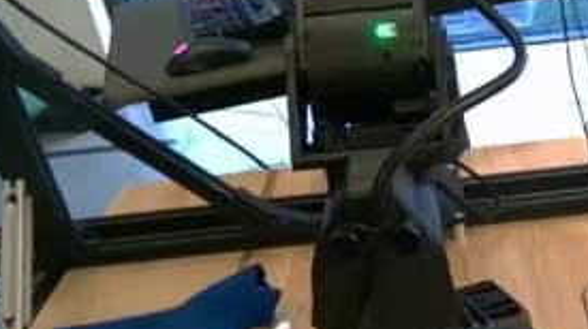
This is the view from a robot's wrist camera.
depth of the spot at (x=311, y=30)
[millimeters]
350 mm
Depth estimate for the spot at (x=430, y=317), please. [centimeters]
29.3 cm
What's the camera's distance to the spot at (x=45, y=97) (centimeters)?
70.1 cm
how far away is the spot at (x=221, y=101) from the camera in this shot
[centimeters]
106.8 cm
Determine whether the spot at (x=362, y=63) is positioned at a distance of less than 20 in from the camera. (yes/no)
yes
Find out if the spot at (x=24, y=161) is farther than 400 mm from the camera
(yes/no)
yes
